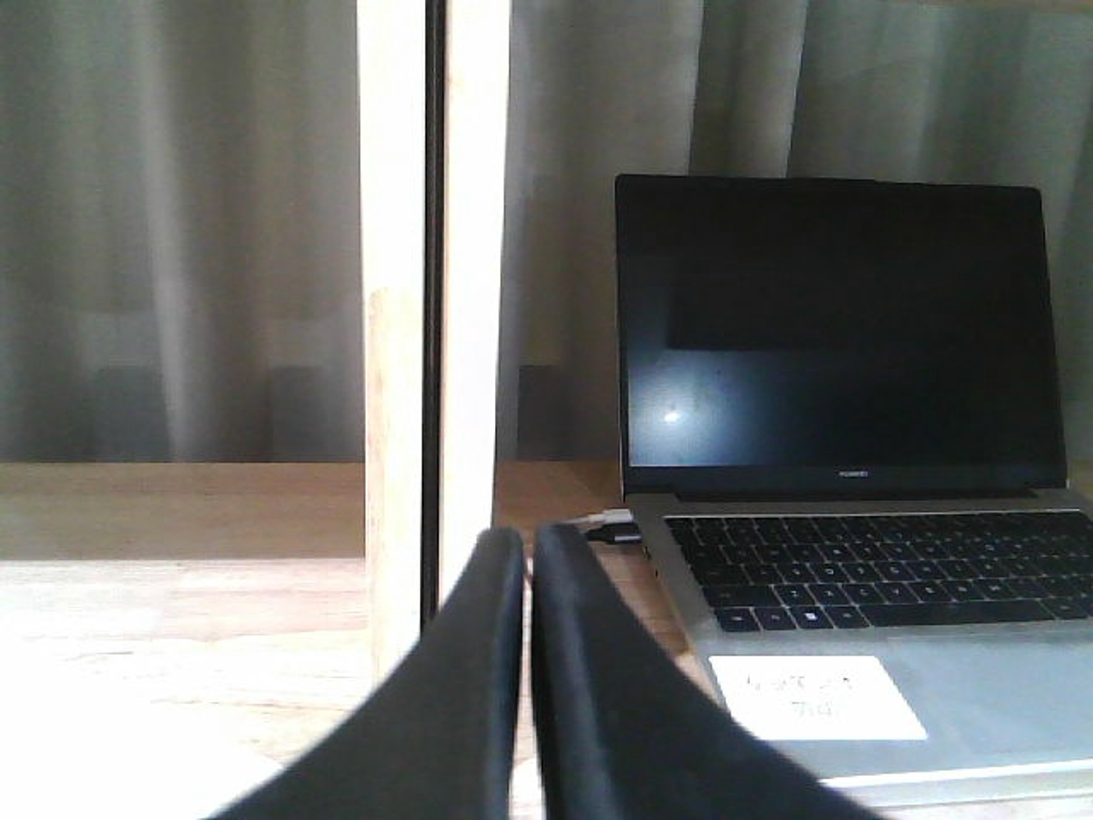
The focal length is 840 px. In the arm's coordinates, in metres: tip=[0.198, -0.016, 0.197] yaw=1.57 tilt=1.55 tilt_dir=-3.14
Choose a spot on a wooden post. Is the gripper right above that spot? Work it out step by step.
Wooden post: at (395, 376)
Going straight down, the gripper lands at: (525, 581)
Error right in the picture ≈ -0.037 m
Error up in the picture ≈ 0.140 m
Picture right, in the arm's axes = (cos(yaw), sin(yaw)) = (cos(1.57), sin(1.57)) = (0.001, 1.000)
Picture up, in the arm's axes = (-sin(yaw), cos(yaw)) = (-1.000, 0.001)
Move = error right × picture right + error up × picture up = -0.037 × (0.001, 1.000) + 0.140 × (-1.000, 0.001) = (-0.140, -0.037) m
Target = tip + move = (0.198, -0.016) + (-0.140, -0.037) = (0.058, -0.053) m
Distance to move = √((-0.140)² + (-0.037)²) = 0.145 m
Lined up (within 0.02 m)? 0.145 ≥ 0.02, so no
